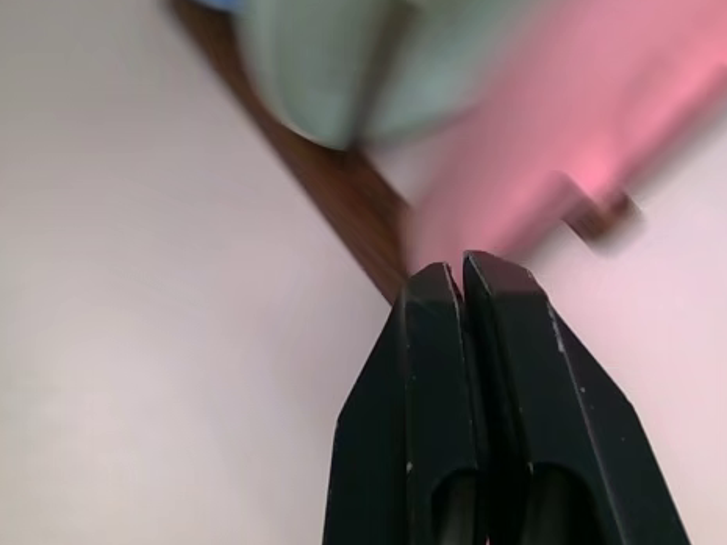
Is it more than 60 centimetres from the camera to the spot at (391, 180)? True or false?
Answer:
false
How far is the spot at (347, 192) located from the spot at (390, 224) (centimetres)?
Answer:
Approximately 2.1 centimetres.
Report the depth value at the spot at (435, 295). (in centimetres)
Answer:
The spot at (435, 295) sits about 7.7 centimetres away.
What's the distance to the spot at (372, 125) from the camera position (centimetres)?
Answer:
Roughly 24.8 centimetres from the viewpoint.
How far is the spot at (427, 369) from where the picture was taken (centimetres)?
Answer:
The camera is 6.7 centimetres from the spot at (427, 369).
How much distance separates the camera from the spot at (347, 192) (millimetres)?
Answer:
Estimated at 239 millimetres.
